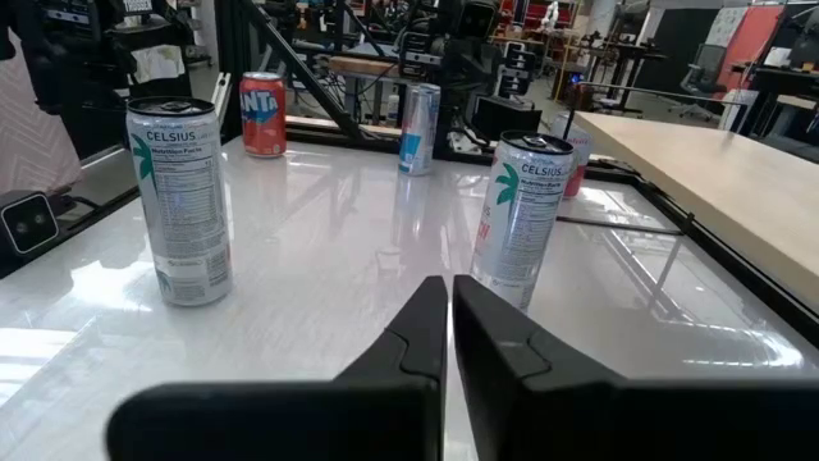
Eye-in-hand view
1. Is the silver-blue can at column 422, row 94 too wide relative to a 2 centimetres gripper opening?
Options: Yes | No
Yes
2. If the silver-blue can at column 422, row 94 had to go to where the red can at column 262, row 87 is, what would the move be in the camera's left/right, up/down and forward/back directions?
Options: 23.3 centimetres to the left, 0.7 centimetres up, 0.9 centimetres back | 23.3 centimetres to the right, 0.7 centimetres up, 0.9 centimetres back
23.3 centimetres to the left, 0.7 centimetres up, 0.9 centimetres back
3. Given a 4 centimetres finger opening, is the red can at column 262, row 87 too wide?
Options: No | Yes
Yes
